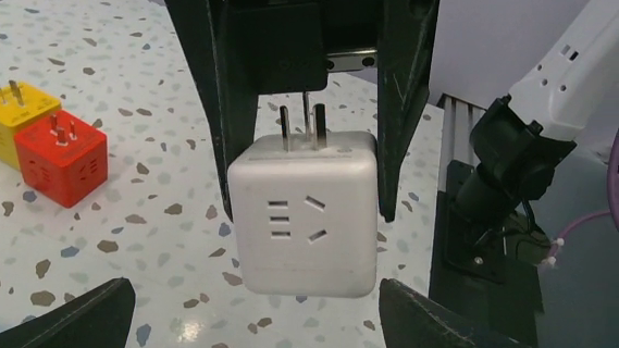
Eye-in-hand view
<question>A vertical line sweeps across the photo from right to left. Which does it reach last, the plug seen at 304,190 or the red cube seen at 61,152? Answer in JSON.</question>
<answer>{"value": "the red cube"}</answer>
<question>Suppose someone insists the plug is not farther from the camera than the red cube seen at 61,152. Are they right or wrong? Answer in JSON.</question>
<answer>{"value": "right"}</answer>
<question>Imagine looking back at the camera from the far side of the scene. Would the plug be on your left or right compared to the yellow cube seen at 3,112? Answer in JSON.</question>
<answer>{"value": "left"}</answer>
<question>Relative to the red cube seen at 61,152, which way, left or right in the camera view, is the gripper's sideways misalignment? Answer in JSON.</question>
<answer>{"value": "right"}</answer>
<question>Were the yellow cube seen at 3,112 exchanged with an item placed at the very middle of the picture, in which direction, right or left, would the yellow cube seen at 3,112 be carried? Answer in JSON.</question>
<answer>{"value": "right"}</answer>
